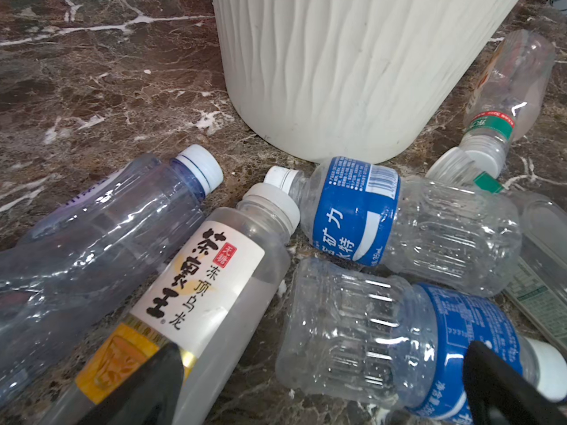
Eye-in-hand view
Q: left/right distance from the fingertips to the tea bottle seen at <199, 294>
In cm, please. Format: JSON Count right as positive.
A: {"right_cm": -5.5}
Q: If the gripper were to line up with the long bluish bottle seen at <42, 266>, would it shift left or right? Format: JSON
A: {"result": "left"}
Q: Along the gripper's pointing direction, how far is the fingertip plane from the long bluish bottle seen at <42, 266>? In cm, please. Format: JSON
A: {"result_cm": 4.9}
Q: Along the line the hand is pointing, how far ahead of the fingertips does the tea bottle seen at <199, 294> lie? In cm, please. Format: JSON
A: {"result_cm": 4.2}
